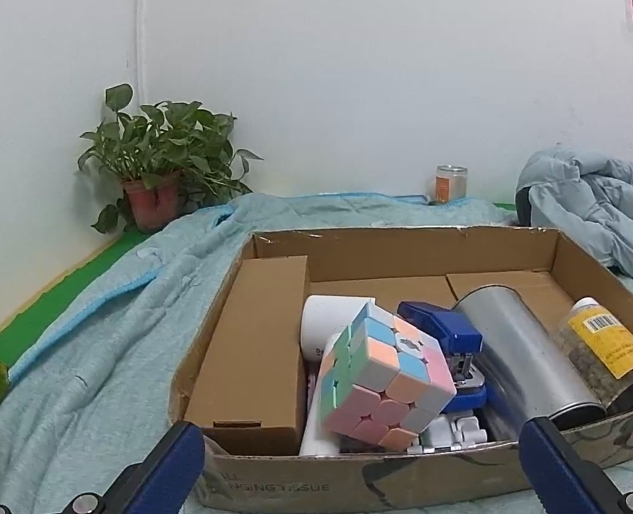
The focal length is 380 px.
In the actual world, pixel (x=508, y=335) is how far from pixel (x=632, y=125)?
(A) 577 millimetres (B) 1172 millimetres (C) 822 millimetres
(B)
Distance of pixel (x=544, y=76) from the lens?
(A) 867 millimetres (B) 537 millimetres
(A)
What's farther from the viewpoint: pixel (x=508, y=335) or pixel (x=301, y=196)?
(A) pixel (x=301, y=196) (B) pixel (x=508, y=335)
(A)
